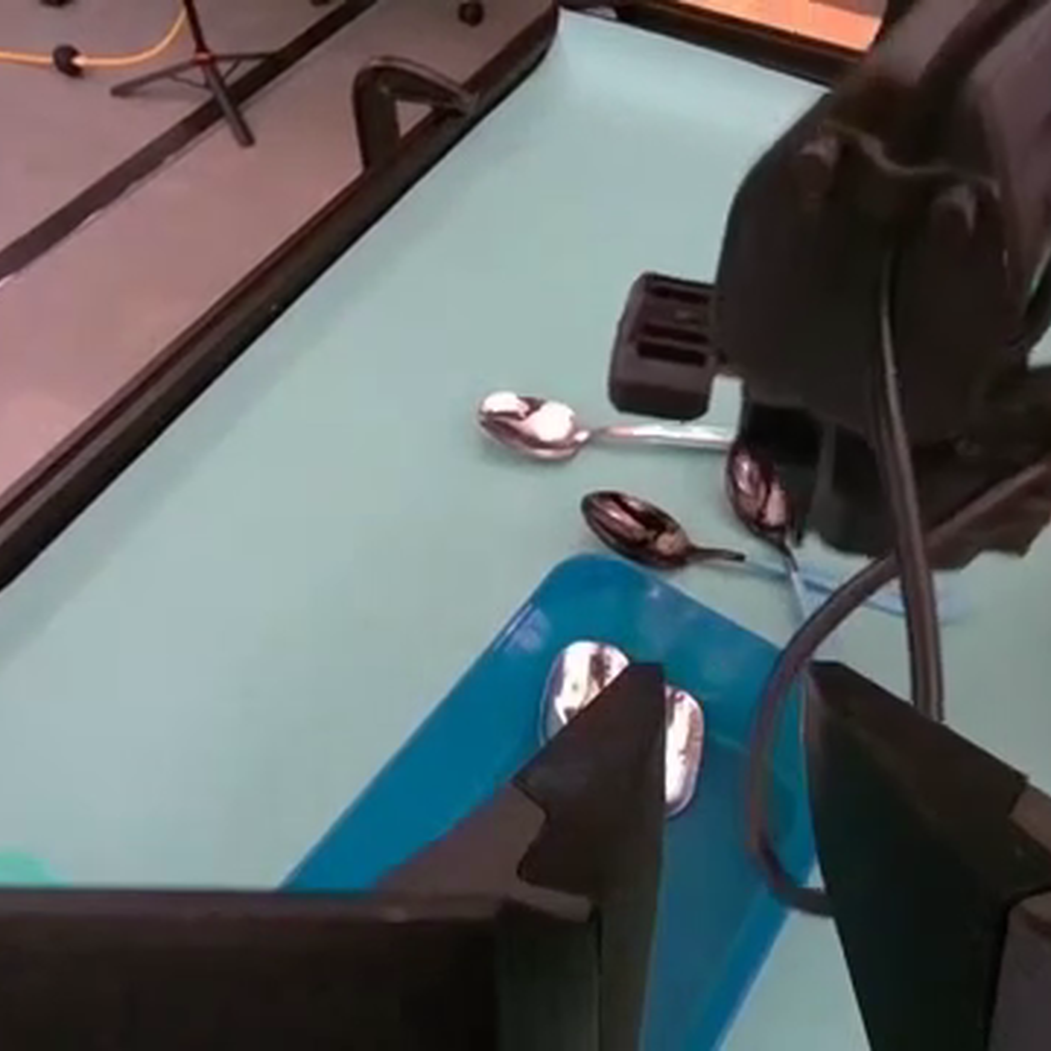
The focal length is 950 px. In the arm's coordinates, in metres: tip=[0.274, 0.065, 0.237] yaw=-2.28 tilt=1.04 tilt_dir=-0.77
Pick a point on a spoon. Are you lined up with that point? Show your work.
Spoon: at (532, 424)
Where the gripper would land, going straight down: below the image
Error right in the image ≈ -0.041 m
Error up in the image ≈ 0.278 m
Image right, in the arm's axes = (cos(yaw), sin(yaw)) = (cos(-2.28), sin(-2.28)) = (-0.651, -0.759)
Image up, in the arm's axes = (-sin(yaw), cos(yaw)) = (0.759, -0.651)
Move = error right · image right + error up · image up = -0.041 · (-0.651, -0.759) + 0.278 · (0.759, -0.651) = (0.238, -0.150) m
Target = tip + move = (0.274, 0.065) + (0.238, -0.150) = (0.512, -0.085) m
Length of the move = √(0.238² + (-0.150)²) = 0.281 m
Lined up (within 0.02 m)? 0.281 ≥ 0.02, so no
